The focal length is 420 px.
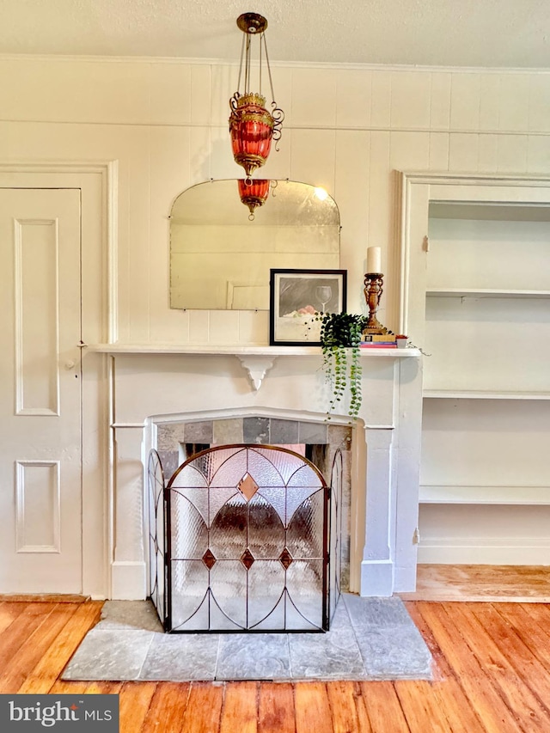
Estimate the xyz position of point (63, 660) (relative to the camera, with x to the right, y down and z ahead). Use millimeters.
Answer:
(-849, 1178, 1673)

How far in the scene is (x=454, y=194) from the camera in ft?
6.75

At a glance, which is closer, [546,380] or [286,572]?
[286,572]

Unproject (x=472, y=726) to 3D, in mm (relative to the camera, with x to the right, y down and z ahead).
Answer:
(671, 1225, 1420)

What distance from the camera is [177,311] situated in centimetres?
205

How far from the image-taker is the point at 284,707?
1.47m

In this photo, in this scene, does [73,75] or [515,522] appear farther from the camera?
[515,522]

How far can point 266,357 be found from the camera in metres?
1.96

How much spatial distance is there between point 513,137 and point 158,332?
6.53ft

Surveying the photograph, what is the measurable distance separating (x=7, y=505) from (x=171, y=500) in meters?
0.83

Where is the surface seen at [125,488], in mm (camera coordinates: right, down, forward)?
(-731, 595, 2035)

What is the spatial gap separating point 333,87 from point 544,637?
8.87 ft

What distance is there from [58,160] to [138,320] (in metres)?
0.84

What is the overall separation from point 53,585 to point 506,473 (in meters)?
2.48

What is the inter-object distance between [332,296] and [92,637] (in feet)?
6.07

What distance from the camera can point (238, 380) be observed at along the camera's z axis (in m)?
2.02

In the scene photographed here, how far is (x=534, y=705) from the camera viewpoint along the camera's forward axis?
1.51 meters

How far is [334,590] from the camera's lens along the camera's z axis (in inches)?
79.3

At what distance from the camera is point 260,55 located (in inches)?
74.7

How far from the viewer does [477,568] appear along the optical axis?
231cm

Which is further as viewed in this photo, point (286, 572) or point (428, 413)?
point (428, 413)
